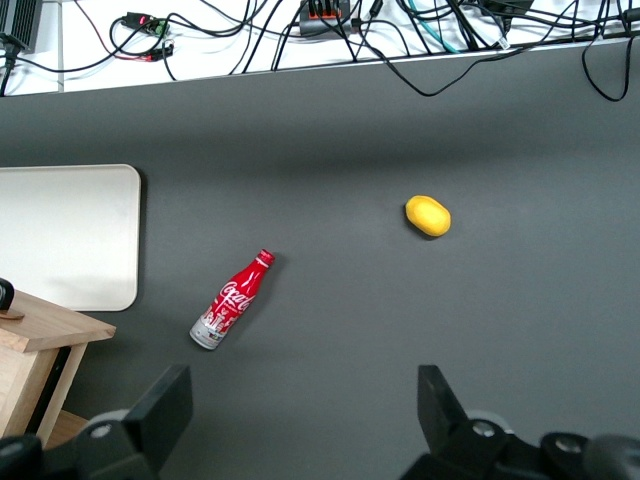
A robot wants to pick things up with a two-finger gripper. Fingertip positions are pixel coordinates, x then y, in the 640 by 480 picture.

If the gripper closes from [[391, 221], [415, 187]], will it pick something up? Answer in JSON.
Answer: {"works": false, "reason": "slips"}

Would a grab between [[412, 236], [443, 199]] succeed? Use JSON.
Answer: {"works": true}

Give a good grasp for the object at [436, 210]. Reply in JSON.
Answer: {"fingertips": [[413, 231], [440, 201]]}

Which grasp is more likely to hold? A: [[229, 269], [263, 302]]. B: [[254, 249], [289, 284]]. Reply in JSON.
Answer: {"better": "A", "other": "off_balance"}

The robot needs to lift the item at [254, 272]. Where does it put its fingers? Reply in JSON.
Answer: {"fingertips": [[221, 284], [253, 310]]}

